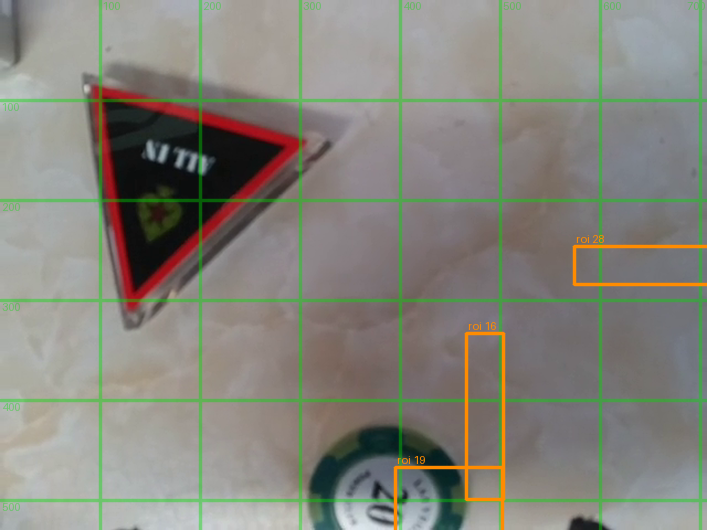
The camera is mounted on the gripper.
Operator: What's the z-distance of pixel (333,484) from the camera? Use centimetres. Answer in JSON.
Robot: {"value_cm": 13.7}
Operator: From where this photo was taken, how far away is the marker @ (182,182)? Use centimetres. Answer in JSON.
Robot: {"value_cm": 13.3}
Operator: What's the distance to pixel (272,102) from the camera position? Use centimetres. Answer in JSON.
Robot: {"value_cm": 14.2}
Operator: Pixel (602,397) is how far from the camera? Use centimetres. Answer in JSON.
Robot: {"value_cm": 13.3}
